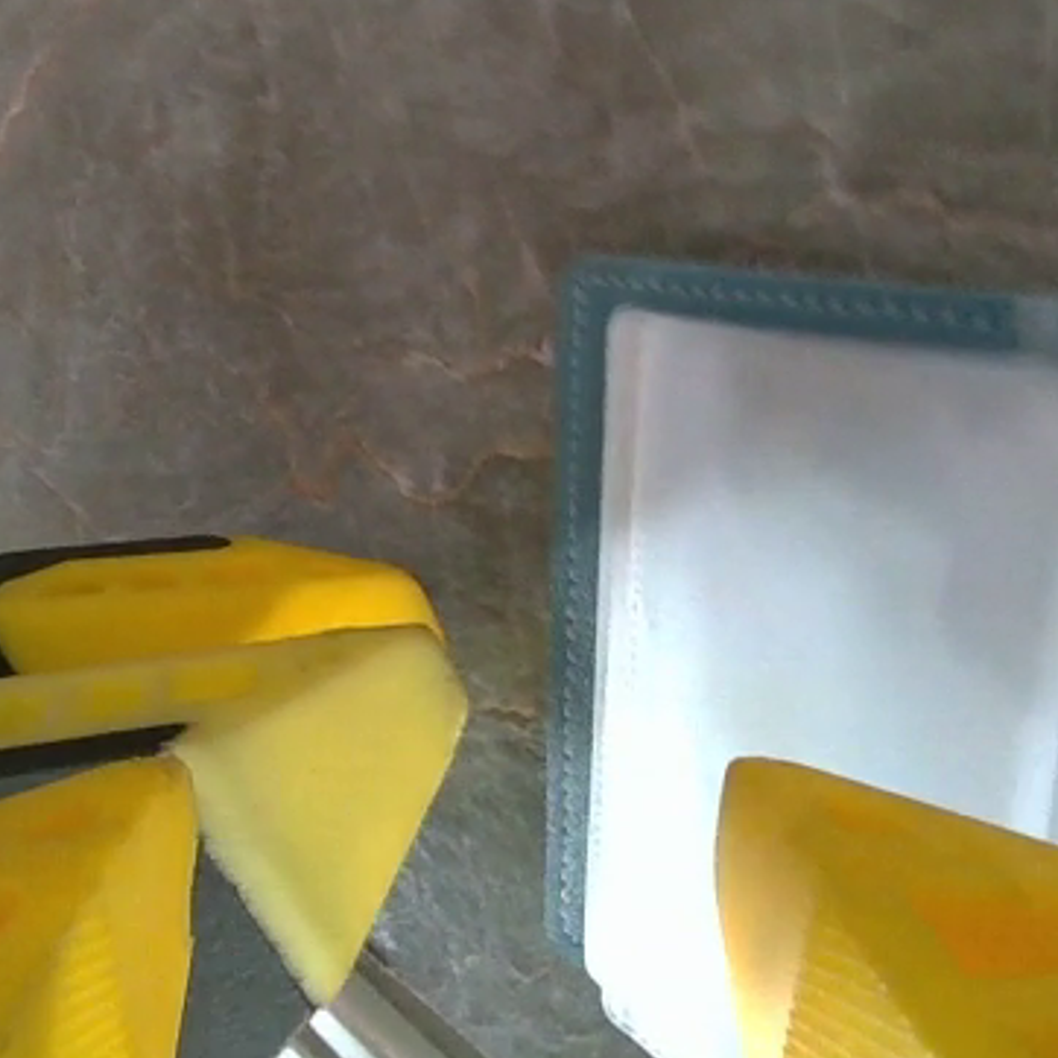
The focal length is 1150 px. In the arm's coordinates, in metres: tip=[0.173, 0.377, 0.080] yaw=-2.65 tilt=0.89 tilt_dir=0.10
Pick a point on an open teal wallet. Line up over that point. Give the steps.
Open teal wallet: pixel (884, 571)
Spot straight below the gripper: (792, 660)
Error right in the picture ≈ 0.009 m
Error up in the picture ≈ 0.013 m
Picture right, in the arm's axes = (cos(yaw), sin(yaw)) = (cos(-2.65), sin(-2.65)) = (-0.882, -0.472)
Picture up, in the arm's axes = (-sin(yaw), cos(yaw)) = (0.472, -0.882)
Move = error right × picture right + error up × picture up = 0.009 × (-0.882, -0.472) + 0.013 × (0.472, -0.882) = (-0.002, -0.016) m
Goal = tip + move = (0.173, 0.377) + (-0.002, -0.016) = (0.171, 0.361) m
Length of the move = √((-0.002)² + (-0.016)²) = 0.016 m
Lined up to begin with (within 0.02 m)? 0.016 < 0.02, so yes
